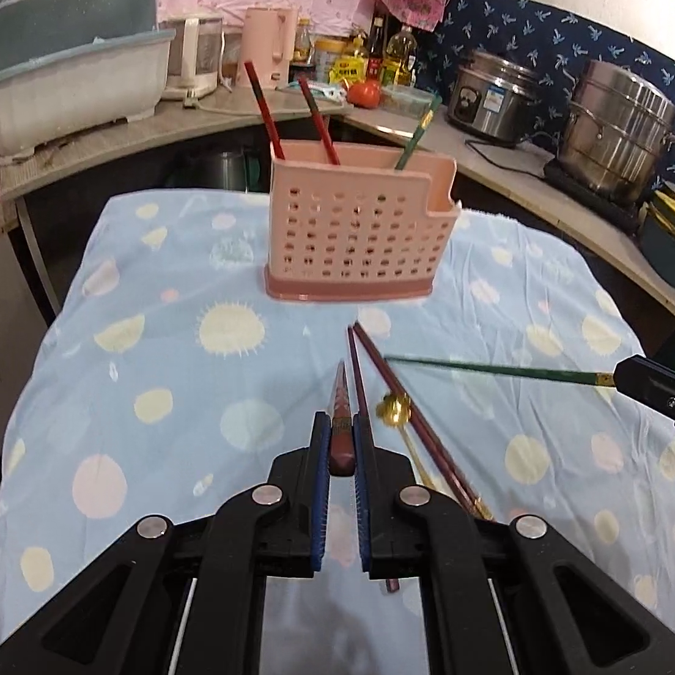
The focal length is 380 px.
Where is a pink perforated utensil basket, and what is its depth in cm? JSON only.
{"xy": [356, 232], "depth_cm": 33.5}
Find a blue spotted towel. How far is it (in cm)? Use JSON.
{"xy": [162, 397], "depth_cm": 27.0}
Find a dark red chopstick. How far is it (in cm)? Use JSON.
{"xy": [250, 69], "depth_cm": 25.7}
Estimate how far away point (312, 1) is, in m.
0.905
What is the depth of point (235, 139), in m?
0.825
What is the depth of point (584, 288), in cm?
46.3
